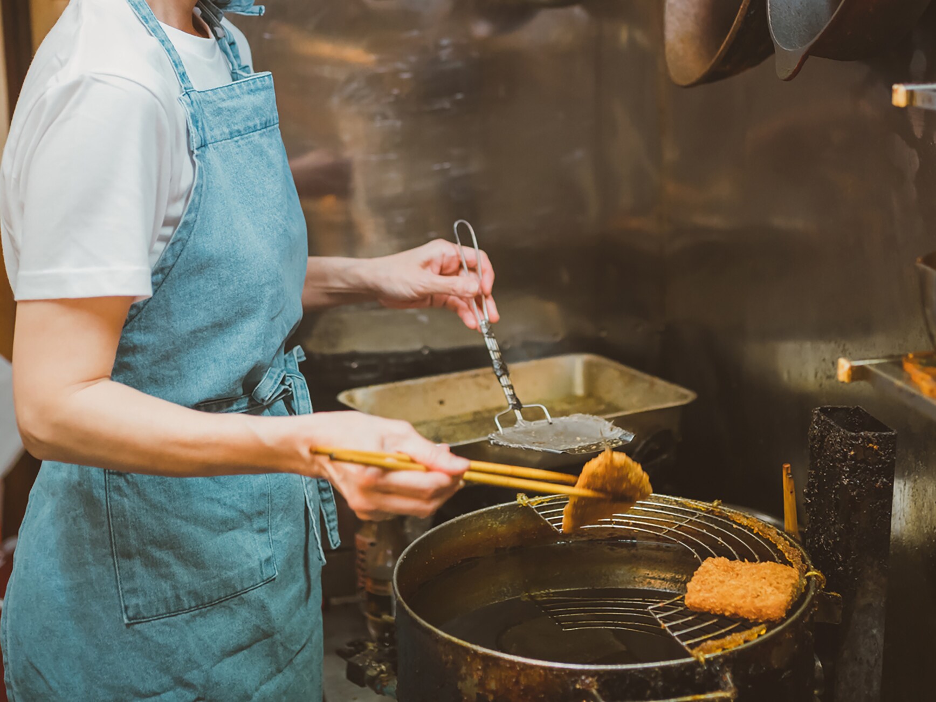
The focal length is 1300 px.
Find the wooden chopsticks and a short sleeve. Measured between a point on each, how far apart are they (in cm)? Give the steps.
Wooden chopsticks: pixel (475, 471), depth ≈ 115.5 cm
Short sleeve: pixel (93, 189), depth ≈ 108.7 cm
Difference in the image plane ≈ 40.1 cm
Depth difference = 115.5 − 108.7 = 6.8 cm
Total distance = √(difference in the image plane² + depth difference²) = √(40.1² + 6.8²) = 40.7 cm
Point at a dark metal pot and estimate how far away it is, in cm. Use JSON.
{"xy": [589, 563], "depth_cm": 144.6}
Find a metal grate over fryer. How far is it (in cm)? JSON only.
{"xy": [669, 605], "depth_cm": 136.3}
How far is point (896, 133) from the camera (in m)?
1.448
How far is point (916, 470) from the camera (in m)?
1.437
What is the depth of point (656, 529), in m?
1.461
